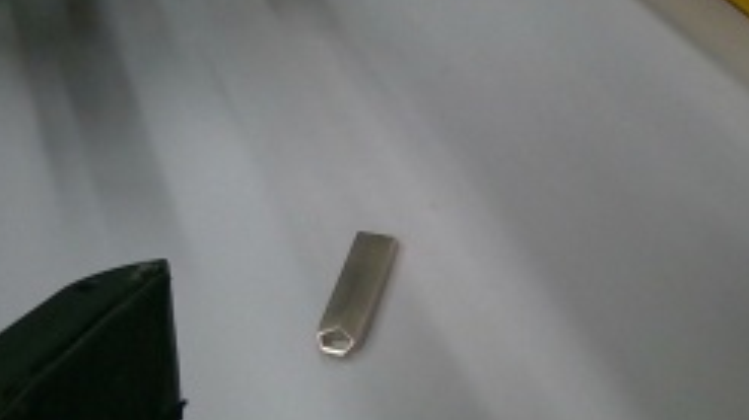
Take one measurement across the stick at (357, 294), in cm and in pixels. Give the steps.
True size ~ 3.7 cm
Endpoints: (333, 353), (382, 235)
Apparent size = sqrt((382 - 333)**2 + (353 - 235)**2) = 128 px
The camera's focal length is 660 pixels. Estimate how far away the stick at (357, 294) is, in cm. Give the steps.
Distance from the camera = focal length * true size / apparent size = 660 * 3.7 / 128 = 19.1 cm
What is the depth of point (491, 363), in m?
0.173
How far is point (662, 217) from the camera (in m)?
0.191
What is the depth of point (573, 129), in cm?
21.4
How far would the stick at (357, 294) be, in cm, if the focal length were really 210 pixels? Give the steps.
Distance from the camera = focal length * true size / apparent size = 210 * 3.7 / 128 = 6.1 cm
